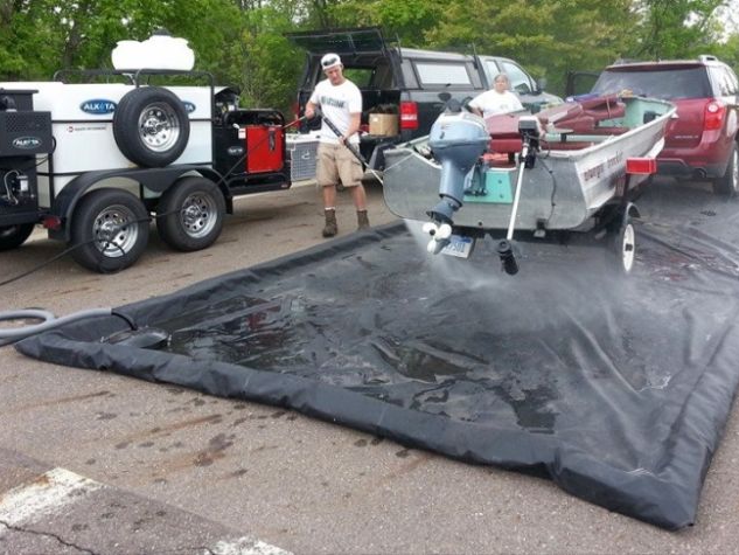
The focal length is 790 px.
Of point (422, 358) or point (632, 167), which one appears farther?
point (632, 167)

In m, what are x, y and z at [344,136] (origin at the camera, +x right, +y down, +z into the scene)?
(-0.26, -1.48, 8.33)

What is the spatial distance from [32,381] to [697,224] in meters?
6.75

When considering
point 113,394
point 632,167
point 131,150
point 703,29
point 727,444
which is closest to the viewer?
point 727,444

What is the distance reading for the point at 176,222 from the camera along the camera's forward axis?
7.84m

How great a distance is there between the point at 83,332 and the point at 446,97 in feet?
21.3

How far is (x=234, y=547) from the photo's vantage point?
2.99 meters

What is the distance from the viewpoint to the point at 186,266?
24.4 ft

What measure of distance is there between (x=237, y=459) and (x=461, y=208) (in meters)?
2.63

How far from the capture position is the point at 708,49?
25.6m

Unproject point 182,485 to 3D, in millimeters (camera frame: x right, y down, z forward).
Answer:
(-811, 902, 3437)

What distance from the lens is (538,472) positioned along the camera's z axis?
3395 mm

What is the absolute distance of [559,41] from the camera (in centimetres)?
1955

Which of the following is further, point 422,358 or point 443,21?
point 443,21

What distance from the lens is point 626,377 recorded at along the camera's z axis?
438cm

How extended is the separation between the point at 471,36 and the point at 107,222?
13902 mm

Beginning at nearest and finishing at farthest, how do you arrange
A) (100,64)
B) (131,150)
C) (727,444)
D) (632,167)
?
1. (727,444)
2. (632,167)
3. (131,150)
4. (100,64)

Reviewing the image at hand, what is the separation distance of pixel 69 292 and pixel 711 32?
2547cm

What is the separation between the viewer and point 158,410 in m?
4.19

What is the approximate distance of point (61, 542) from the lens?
9.88 feet

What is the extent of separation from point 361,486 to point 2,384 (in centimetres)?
244

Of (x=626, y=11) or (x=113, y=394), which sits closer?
(x=113, y=394)

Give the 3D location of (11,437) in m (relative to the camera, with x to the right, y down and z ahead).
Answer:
(-1.78, 0.80, 3.93)
